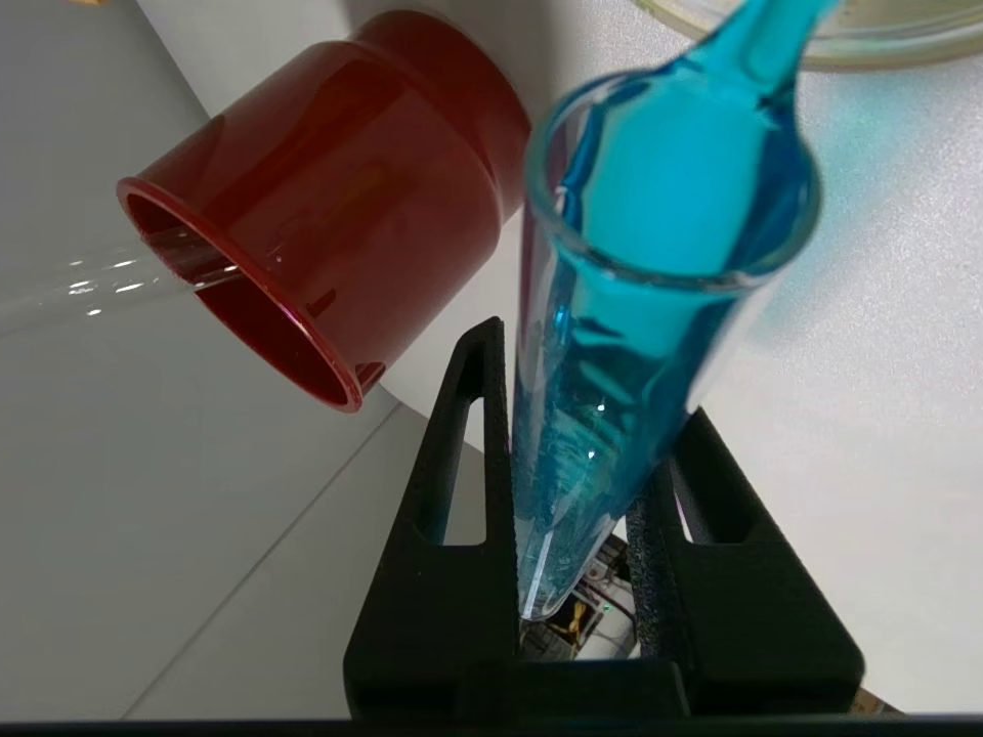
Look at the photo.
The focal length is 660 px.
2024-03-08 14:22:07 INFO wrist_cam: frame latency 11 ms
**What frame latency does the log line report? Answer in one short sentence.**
The log line reports a frame latency of 11 ms.

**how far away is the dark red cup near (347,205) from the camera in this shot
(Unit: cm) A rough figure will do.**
16 cm.

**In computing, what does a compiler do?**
Translates source code into machine code

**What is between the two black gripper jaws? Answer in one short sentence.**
A clear, tapered container with bright blue liquid in it is between the jaws.

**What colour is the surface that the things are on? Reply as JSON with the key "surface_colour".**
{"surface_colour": "white"}

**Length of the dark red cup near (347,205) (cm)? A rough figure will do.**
12 cm.

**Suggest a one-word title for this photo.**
Liquid

